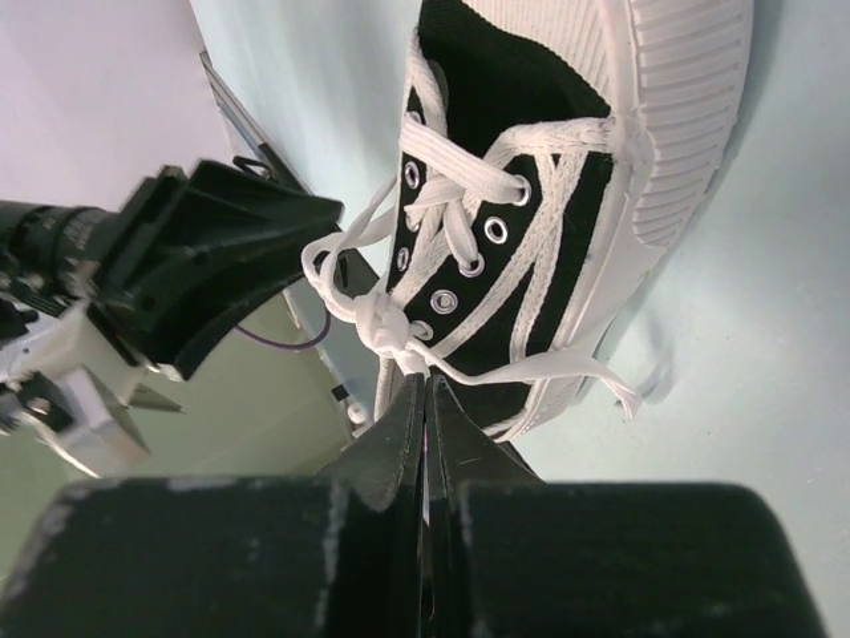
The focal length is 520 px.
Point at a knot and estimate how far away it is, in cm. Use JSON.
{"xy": [381, 324], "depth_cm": 17.8}
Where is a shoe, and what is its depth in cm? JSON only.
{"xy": [567, 122], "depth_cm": 12.3}
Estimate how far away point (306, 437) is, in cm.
210.5
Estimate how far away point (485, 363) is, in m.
0.18
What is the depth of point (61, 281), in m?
0.26
